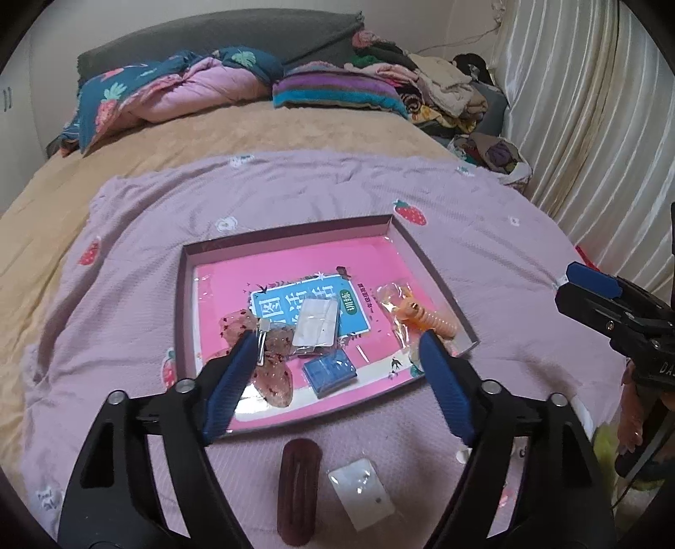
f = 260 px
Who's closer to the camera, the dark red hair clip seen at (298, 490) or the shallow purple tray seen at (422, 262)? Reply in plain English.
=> The dark red hair clip, it seems.
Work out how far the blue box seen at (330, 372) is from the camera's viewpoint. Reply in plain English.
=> Looks like 22.6 centimetres.
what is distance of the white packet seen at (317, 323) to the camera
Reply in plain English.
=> Its depth is about 25.8 centimetres.
